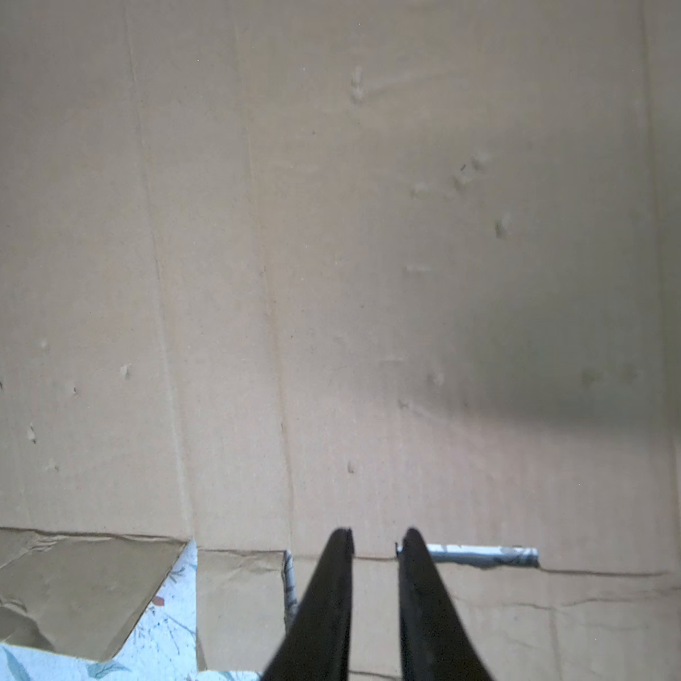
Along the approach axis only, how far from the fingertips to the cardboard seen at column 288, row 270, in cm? 10.0cm
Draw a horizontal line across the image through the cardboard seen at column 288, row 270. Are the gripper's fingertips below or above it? Below
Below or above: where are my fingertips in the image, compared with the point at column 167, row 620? Above
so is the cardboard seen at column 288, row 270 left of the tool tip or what Yep
